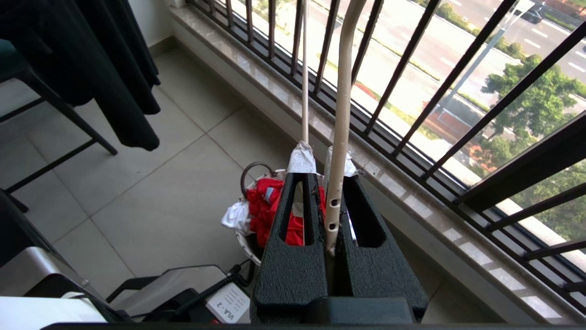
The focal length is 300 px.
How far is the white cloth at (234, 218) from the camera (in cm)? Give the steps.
Real span ≈ 8.2 cm
Edges: (221, 221), (248, 217)
Apparent span = √((248 - 221)² + (221 - 217)²) = 27 px
Depth = focal length × real span / apparent span = 300 × 8.2 / 27 = 91.1 cm
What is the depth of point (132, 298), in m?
0.87
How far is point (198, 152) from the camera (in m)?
1.36
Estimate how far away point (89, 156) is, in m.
1.32
